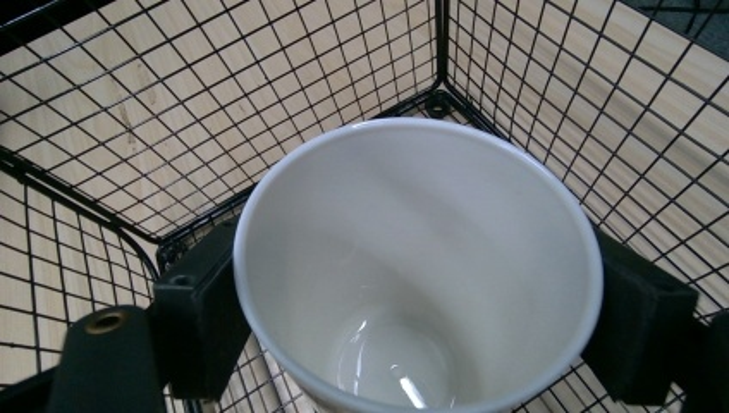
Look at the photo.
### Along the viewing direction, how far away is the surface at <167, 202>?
It's roughly 24.1 centimeters from the lens.

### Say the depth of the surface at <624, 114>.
Roughly 21.5 centimeters.

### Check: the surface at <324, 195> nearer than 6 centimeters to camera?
No.

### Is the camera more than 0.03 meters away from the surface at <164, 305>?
Yes.

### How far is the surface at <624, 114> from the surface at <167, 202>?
Around 28.4 centimeters.

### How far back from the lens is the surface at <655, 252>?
17.5 centimeters, roughly.

